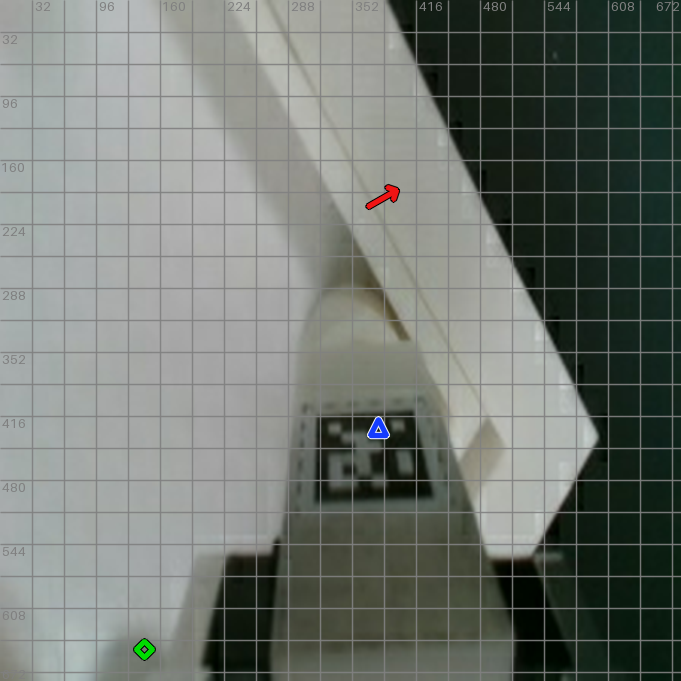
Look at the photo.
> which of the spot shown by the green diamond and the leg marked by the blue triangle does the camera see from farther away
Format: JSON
{"value": "spot shown by the green diamond"}
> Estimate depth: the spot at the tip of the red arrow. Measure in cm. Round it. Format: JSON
{"value_cm": 12}
